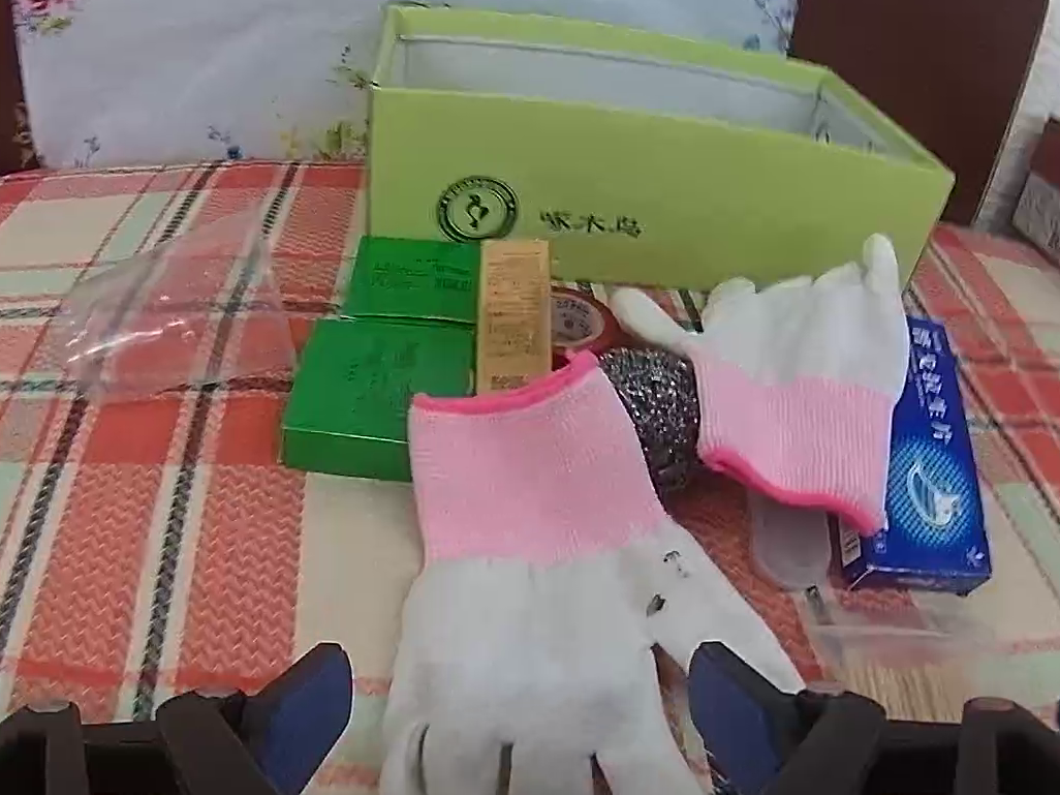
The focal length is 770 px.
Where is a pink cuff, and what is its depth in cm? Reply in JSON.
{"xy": [537, 472], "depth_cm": 21.9}
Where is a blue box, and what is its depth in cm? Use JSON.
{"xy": [934, 474], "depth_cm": 24.5}
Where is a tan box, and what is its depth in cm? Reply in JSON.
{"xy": [516, 313], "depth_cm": 24.9}
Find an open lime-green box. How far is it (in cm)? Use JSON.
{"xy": [655, 174], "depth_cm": 30.7}
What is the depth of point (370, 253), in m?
0.308
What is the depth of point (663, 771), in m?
0.172
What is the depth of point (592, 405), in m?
0.216
